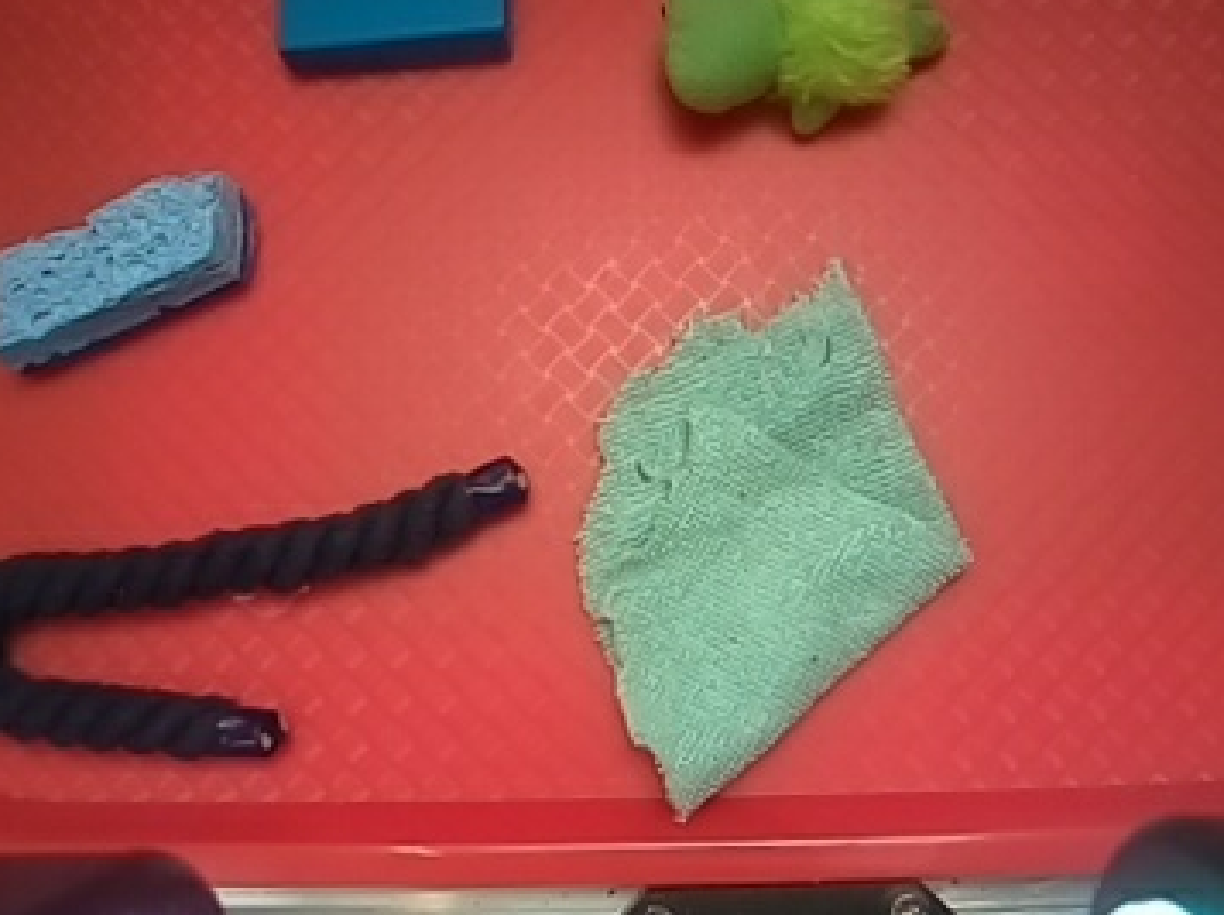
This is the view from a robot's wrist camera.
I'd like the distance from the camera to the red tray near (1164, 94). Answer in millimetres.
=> 297 mm
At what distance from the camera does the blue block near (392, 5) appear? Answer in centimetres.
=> 29.2 cm
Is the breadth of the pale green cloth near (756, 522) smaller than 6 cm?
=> no
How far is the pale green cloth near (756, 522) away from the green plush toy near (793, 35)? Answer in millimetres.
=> 119 mm
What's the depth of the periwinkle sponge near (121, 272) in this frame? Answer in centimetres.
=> 28.2 cm
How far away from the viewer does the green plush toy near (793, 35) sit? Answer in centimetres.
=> 27.3 cm
